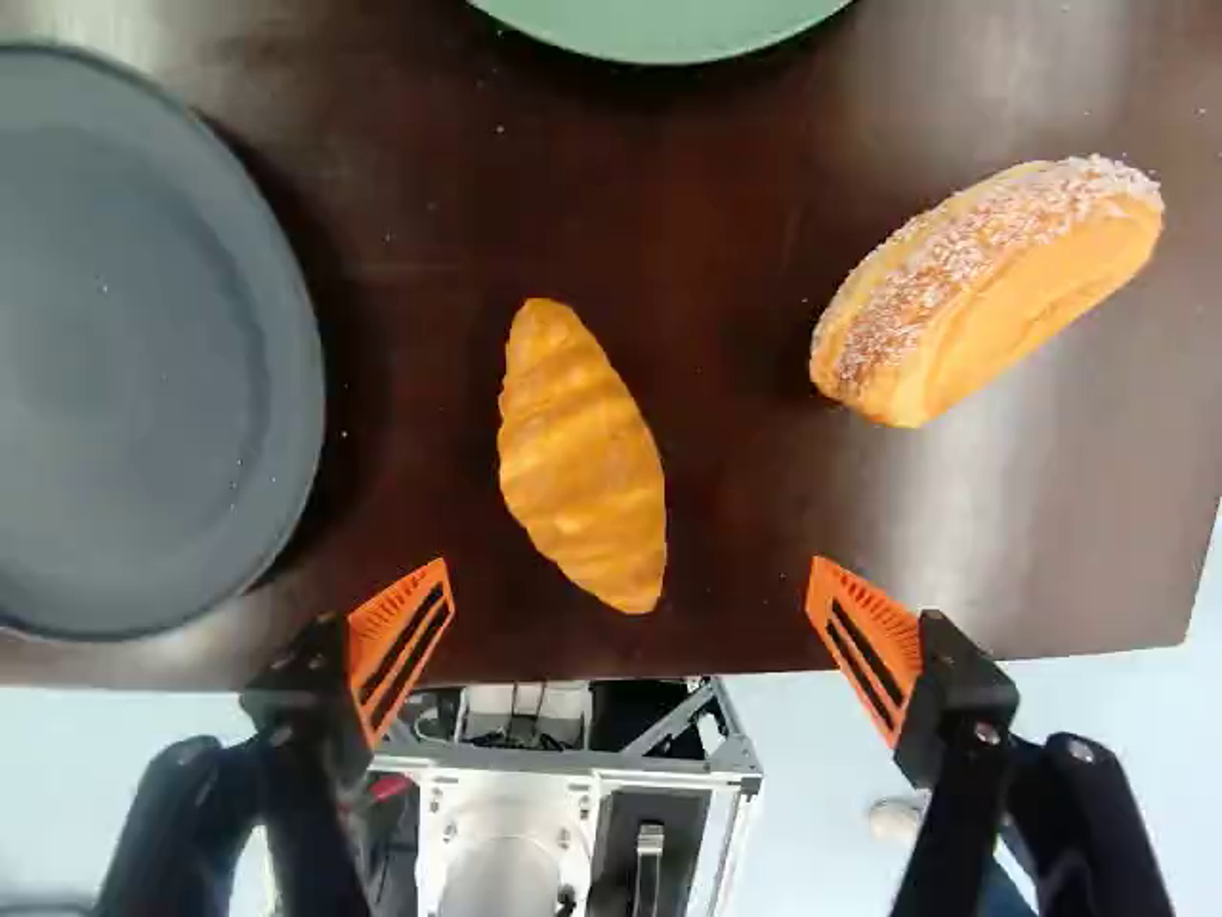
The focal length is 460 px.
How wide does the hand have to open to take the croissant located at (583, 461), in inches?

2.5 in

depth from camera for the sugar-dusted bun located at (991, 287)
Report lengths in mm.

156 mm

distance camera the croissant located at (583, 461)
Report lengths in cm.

17.4 cm

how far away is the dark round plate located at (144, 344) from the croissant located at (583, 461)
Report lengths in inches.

8.0 in

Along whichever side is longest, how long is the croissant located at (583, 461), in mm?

118 mm

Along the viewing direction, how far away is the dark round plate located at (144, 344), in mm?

193 mm

